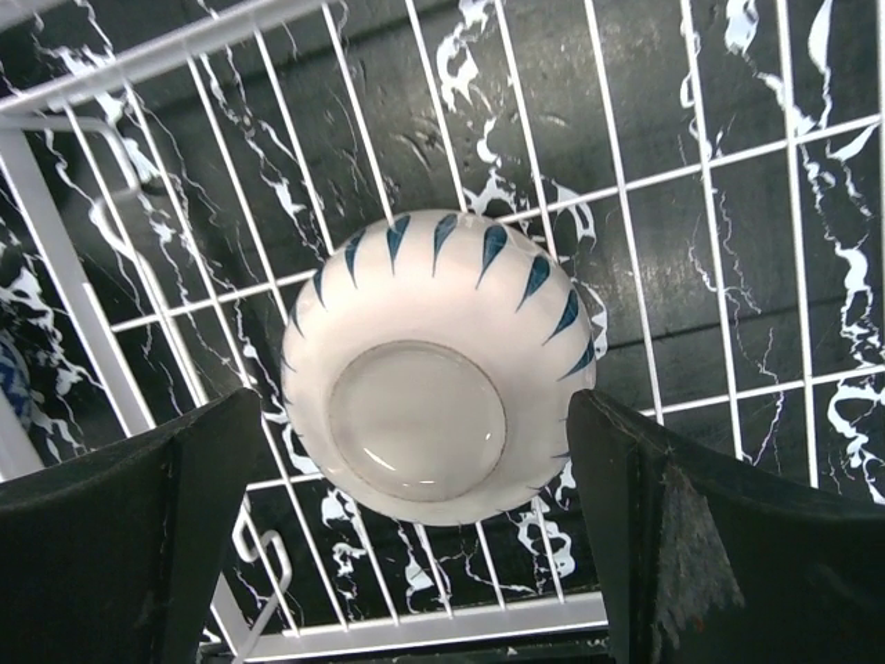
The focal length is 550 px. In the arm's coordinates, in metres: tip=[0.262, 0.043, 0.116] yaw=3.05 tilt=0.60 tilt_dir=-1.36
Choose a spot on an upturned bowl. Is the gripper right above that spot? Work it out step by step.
Upturned bowl: at (436, 367)
Where the gripper would land: (416, 393)
Gap right in the picture ≈ 0.006 m
Gap up in the picture ≈ 0.009 m
Picture right, in the arm's axes = (cos(yaw), sin(yaw)) = (cos(3.05), sin(3.05)) = (-0.996, 0.091)
Picture up, in the arm's axes = (-sin(yaw), cos(yaw)) = (-0.091, -0.996)
Move = gap right · picture right + gap up · picture up = 0.006 · (-0.996, 0.091) + 0.009 · (-0.091, -0.996) = (-0.007, -0.008) m
Target = tip + move = (0.262, 0.043) + (-0.007, -0.008) = (0.255, 0.035) m
Length of the move = √((-0.007)² + (-0.008)²) = 0.011 m
Lined up (within 0.02 m)? 0.011 < 0.02, so yes
